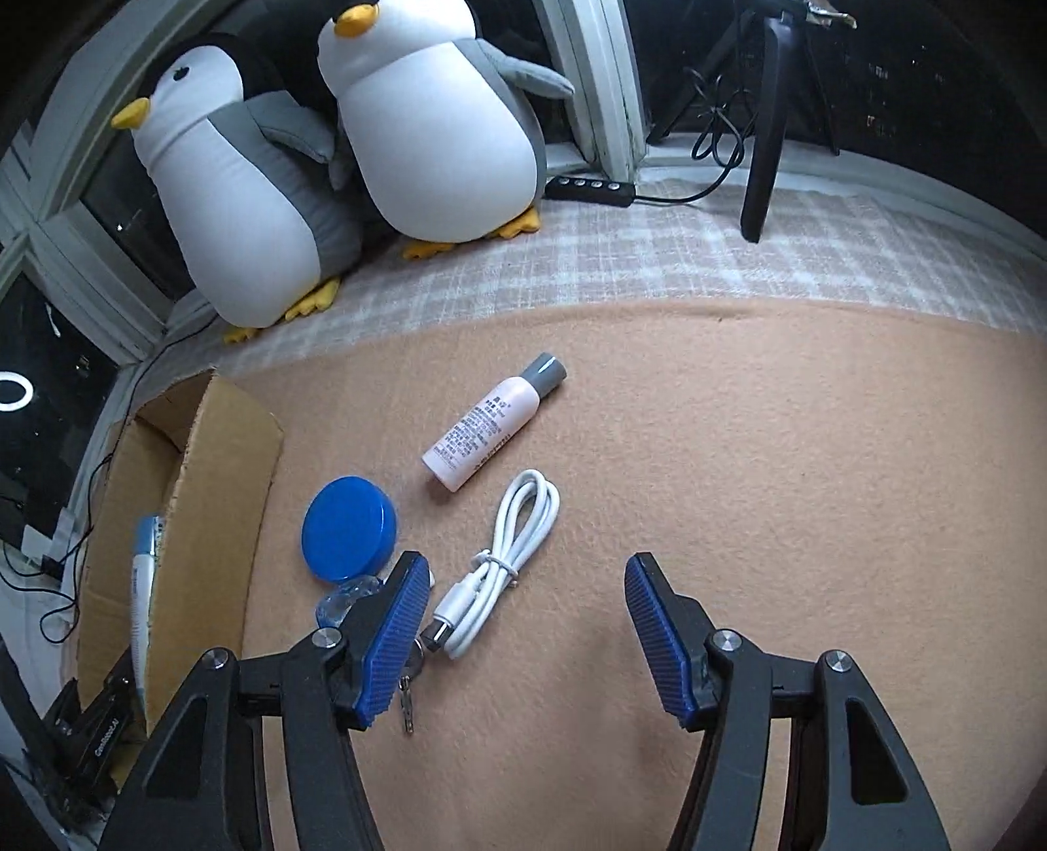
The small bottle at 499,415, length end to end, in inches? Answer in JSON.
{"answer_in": 2.8}
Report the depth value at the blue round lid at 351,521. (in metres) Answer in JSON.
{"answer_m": 0.165}
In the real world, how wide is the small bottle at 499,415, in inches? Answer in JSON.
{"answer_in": 0.8}
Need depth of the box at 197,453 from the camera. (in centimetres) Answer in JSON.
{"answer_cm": 14.7}
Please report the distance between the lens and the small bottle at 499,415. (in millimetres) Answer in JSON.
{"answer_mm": 163}
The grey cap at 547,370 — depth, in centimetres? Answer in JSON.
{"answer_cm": 17.0}
